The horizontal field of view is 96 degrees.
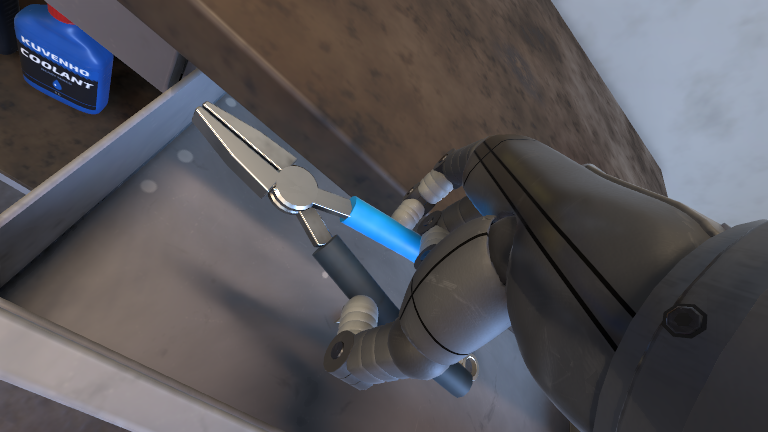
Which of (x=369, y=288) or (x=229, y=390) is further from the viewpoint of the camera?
(x=229, y=390)

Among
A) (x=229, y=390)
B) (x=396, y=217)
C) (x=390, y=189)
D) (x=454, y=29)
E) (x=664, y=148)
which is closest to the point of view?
(x=396, y=217)

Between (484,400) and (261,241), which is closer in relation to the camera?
(261,241)

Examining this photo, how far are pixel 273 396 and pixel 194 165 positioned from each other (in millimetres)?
194

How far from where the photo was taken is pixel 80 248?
0.735 feet

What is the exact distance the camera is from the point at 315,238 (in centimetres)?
13.3

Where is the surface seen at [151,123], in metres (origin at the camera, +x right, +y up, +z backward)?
(-0.141, 0.056, -0.212)

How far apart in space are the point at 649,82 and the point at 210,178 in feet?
2.613

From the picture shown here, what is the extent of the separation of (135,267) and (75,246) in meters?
0.035

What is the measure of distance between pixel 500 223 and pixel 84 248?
26.4cm

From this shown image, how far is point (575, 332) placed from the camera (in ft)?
0.174

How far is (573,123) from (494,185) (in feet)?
1.506

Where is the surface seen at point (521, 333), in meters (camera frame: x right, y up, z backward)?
(0.026, -0.022, -0.066)

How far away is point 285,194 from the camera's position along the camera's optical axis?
12.7cm

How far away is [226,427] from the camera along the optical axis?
0.150 meters

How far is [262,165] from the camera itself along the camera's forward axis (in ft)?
0.410

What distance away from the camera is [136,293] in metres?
0.235

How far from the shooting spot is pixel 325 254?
0.128 meters

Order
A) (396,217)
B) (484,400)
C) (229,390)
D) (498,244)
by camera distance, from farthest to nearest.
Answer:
(484,400) > (229,390) > (396,217) > (498,244)

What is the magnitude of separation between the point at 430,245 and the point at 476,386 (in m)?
0.351

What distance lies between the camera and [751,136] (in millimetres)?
689

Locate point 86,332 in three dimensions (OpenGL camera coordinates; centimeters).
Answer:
(-18.2, -7.1, -21.3)

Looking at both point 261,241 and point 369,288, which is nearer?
point 369,288
